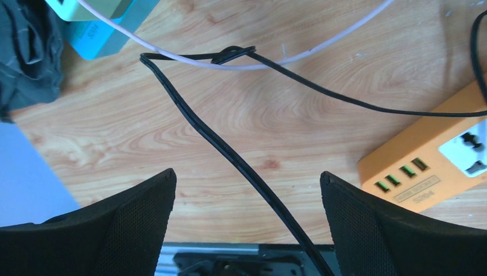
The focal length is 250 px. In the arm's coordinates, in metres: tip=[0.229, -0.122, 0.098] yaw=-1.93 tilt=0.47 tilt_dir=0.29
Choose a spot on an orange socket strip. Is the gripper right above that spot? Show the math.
Orange socket strip: pixel (428, 165)
Spot straight below the gripper: (277, 115)
Offset right in the picture ≈ 0.115 m
Offset up in the picture ≈ -0.009 m
Picture right, in the arm's axes = (cos(yaw), sin(yaw)) = (cos(-1.93), sin(-1.93)) = (-0.352, -0.936)
Picture up, in the arm's axes = (-sin(yaw), cos(yaw)) = (0.936, -0.352)
Move = offset right × picture right + offset up × picture up = 0.115 × (-0.352, -0.936) + (-0.009) × (0.936, -0.352) = (-0.049, -0.104) m
New position = tip + move = (0.229, -0.122) + (-0.049, -0.104) = (0.180, -0.226) m
Distance to move = √((-0.049)² + (-0.104)²) = 0.115 m
Lined up (within 0.02 m)? 0.115 ≥ 0.02, so no
